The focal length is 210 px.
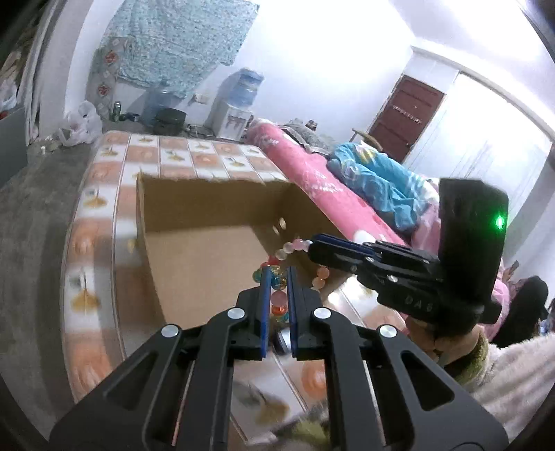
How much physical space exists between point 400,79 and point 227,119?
109.62 inches

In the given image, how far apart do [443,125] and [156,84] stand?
339.3 cm

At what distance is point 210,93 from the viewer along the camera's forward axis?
5.835 feet

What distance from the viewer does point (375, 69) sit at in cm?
219.8

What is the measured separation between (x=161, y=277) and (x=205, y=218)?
0.465 feet

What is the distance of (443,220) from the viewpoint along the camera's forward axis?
16.3 cm

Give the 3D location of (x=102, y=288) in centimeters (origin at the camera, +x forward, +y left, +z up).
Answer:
(20.3, 23.7, -9.0)

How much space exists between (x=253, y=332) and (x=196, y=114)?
2.288 metres

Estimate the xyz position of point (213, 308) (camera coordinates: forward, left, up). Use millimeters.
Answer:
(272, 92, -122)

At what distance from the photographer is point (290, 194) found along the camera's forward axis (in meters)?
0.451

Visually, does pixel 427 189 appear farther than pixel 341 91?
No

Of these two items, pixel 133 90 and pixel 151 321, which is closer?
pixel 151 321

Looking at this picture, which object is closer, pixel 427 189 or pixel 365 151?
pixel 427 189

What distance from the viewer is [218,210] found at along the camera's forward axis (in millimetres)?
380

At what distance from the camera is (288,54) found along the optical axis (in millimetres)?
1747

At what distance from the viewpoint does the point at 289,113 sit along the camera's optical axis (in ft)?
7.434

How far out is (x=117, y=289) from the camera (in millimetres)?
217
